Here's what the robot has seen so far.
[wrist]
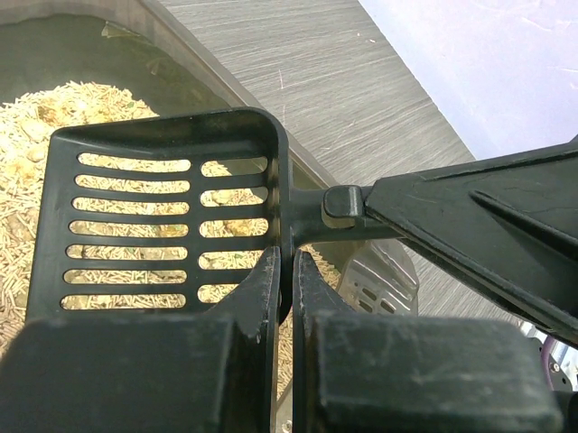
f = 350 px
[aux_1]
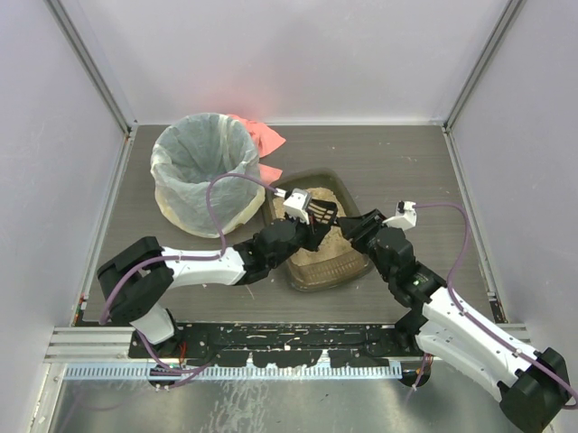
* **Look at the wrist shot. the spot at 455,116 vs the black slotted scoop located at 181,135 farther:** the spot at 455,116
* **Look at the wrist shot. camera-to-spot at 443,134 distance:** 49.8 cm
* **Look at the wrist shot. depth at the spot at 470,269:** 11.3 cm
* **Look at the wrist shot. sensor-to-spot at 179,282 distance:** 16.6 cm
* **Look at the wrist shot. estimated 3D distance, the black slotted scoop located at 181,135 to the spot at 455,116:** 48.8 cm
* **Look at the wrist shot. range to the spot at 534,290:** 10.6 cm
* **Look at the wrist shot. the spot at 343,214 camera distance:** 13.0 cm
